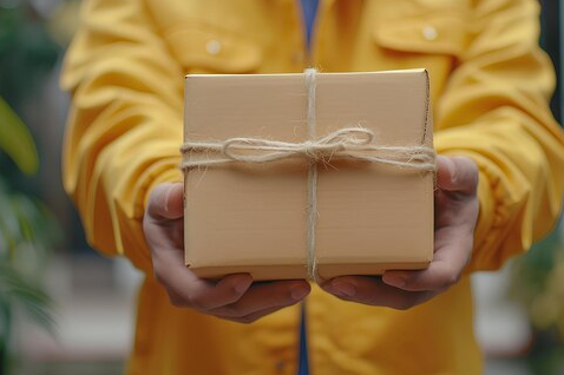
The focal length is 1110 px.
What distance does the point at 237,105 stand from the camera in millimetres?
1147

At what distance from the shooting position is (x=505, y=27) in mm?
1515

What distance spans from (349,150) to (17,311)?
85.2 inches

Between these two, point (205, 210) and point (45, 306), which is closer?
point (205, 210)

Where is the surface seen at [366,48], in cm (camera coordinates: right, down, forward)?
(11, -19, 150)

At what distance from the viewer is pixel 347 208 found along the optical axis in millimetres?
1152

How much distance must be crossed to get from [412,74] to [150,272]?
1.53ft

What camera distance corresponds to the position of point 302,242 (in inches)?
44.9

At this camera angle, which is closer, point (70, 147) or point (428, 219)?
point (428, 219)

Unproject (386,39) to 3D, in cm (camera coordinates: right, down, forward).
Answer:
(14, -20, 148)

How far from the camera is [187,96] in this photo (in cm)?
116

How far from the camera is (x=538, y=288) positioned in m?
4.68

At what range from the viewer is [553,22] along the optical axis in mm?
5742

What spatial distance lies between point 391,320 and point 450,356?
95 millimetres

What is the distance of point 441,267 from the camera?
1191 millimetres

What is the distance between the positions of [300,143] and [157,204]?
20cm

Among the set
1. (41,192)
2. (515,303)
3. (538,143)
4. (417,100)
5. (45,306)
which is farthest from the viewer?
(41,192)

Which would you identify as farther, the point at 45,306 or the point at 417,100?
the point at 45,306

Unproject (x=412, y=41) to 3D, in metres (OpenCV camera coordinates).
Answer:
(0.17, -0.19, 1.46)

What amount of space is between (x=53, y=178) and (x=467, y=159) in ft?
22.7

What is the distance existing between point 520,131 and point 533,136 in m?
0.03

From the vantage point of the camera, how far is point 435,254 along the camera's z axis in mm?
1230

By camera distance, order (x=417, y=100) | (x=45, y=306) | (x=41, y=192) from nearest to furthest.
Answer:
(x=417, y=100) < (x=45, y=306) < (x=41, y=192)
